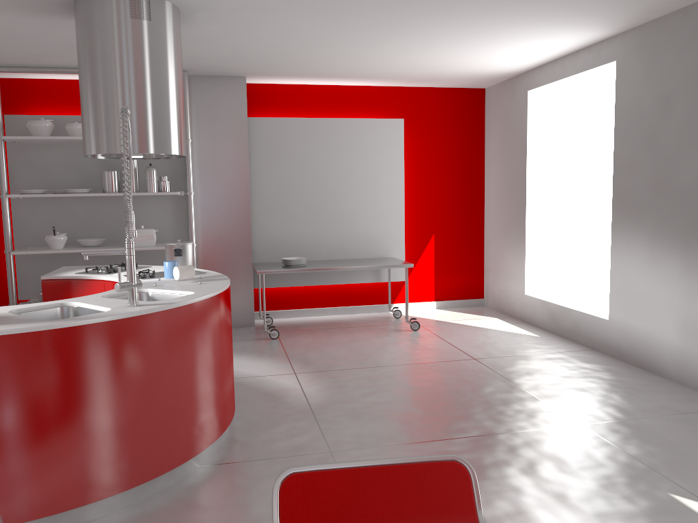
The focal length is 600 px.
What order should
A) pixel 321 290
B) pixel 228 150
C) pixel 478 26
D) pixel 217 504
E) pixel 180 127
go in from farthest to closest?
pixel 321 290
pixel 228 150
pixel 478 26
pixel 180 127
pixel 217 504

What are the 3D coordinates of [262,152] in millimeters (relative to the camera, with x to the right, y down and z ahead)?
(-912, -1148, 6345)

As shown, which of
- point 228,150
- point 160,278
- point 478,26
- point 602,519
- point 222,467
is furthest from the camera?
point 228,150

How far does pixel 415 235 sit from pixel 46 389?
517 centimetres

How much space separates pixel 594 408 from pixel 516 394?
50 centimetres

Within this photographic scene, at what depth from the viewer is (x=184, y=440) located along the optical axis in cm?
292

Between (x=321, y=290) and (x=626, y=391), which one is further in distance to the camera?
(x=321, y=290)

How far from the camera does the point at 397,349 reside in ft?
17.6

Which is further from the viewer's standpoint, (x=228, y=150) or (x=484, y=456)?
(x=228, y=150)

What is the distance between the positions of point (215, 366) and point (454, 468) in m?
2.20

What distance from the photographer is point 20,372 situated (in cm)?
236

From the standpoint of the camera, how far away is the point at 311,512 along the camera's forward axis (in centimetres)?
112

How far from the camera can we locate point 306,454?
322cm

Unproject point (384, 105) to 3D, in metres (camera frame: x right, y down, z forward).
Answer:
(0.40, -1.78, 6.88)

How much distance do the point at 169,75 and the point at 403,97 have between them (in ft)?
11.9

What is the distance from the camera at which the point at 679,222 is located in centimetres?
421

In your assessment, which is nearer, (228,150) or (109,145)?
(109,145)

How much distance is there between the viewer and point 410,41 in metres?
4.90

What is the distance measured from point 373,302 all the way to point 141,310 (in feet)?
15.0

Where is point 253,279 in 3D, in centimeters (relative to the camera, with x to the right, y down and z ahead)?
(-101, 19, 639)

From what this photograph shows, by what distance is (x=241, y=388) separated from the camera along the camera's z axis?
4.36 m

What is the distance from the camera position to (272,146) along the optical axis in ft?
20.9

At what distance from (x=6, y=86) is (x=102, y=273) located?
326 cm
